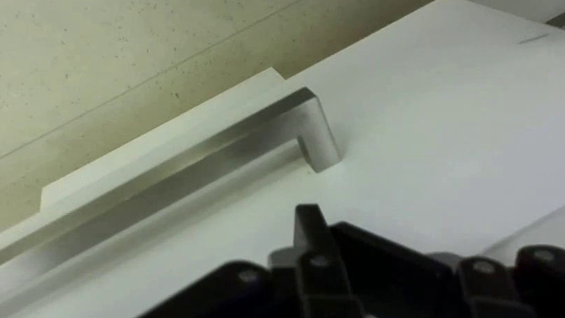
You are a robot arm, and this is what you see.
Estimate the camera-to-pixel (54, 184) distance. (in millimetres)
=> 929 mm.
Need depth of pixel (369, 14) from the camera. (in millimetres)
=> 1125 mm.
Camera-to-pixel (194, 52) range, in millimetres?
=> 1001 mm.
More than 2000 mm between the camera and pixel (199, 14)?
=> No.
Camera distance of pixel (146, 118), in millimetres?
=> 1024 mm.
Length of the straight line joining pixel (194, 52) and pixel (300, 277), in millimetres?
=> 929 mm.
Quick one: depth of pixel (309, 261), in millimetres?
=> 128 mm.
